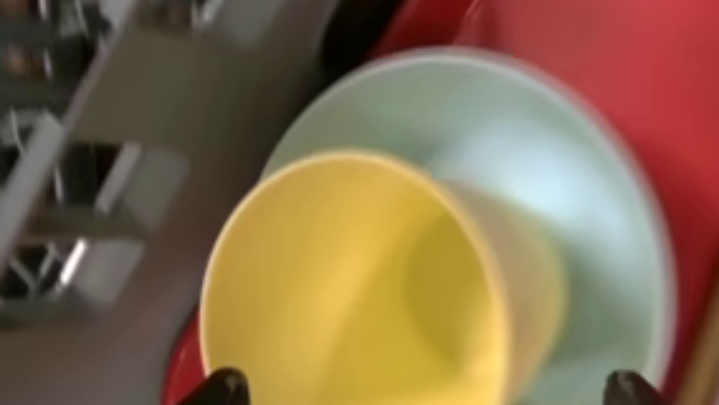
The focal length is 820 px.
[INFO] range to point (x=259, y=355): 200 millimetres
[INFO] point (x=537, y=173) camera depth: 234 millimetres
[INFO] sensor-to-point (x=575, y=1) distance: 241 millimetres
[INFO] point (x=44, y=325) camera depth: 248 millimetres
[INFO] distance from camera to point (x=553, y=46): 245 millimetres
[INFO] measured depth of point (x=601, y=241): 229 millimetres
[INFO] line length point (x=662, y=315) to point (x=259, y=355): 103 millimetres
